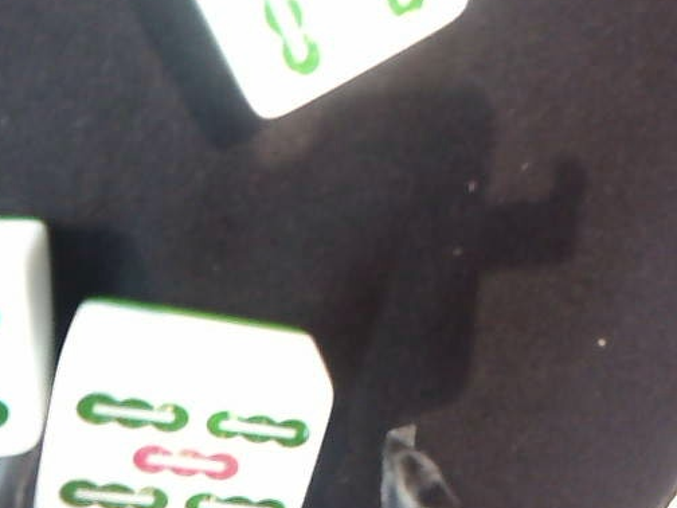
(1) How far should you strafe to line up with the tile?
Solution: left: 4mm
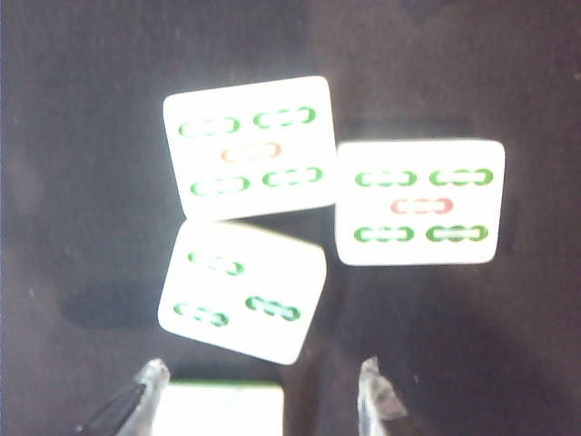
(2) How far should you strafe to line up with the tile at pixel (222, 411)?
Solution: left: 18mm
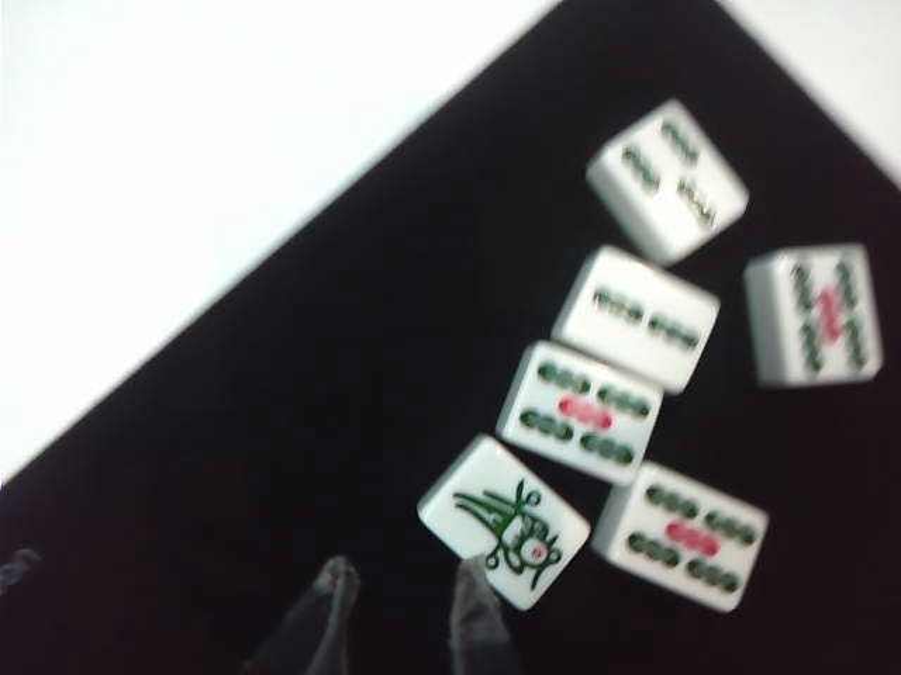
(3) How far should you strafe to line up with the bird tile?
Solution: right: 21mm
